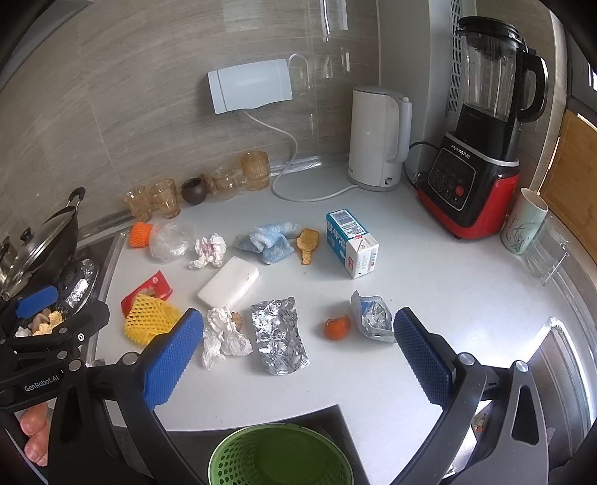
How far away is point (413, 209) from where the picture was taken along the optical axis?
0.49m

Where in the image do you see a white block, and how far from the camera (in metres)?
[228, 282], 0.364 metres

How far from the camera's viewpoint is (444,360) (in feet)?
0.21

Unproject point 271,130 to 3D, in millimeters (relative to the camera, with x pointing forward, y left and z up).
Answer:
(558, 71, 309)

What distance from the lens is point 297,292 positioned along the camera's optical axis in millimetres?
365

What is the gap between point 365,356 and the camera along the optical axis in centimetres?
27.8

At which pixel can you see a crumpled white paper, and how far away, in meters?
[222,336], 0.284 meters

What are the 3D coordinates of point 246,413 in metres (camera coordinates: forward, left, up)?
(0.232, 0.065, -0.214)

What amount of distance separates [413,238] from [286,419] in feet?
1.30

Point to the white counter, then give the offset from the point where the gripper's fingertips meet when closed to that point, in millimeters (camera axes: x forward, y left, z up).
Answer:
[448, 284], offset (212, -265, -31)

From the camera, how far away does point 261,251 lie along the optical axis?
1.323 feet

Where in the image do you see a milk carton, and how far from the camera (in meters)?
[351,243], 0.343 meters

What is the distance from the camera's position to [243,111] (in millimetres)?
503

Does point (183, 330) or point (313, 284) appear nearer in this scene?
point (183, 330)

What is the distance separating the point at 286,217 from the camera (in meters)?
0.50

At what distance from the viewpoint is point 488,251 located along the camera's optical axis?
1.244 ft

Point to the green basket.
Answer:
[280,457]

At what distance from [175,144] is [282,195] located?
1.055 ft

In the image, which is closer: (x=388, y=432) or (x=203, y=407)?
(x=388, y=432)

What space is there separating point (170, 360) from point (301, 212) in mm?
459

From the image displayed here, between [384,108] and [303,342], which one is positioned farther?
[384,108]

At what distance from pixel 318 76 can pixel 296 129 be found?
0.17m

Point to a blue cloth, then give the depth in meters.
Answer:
(269, 239), 0.380 meters
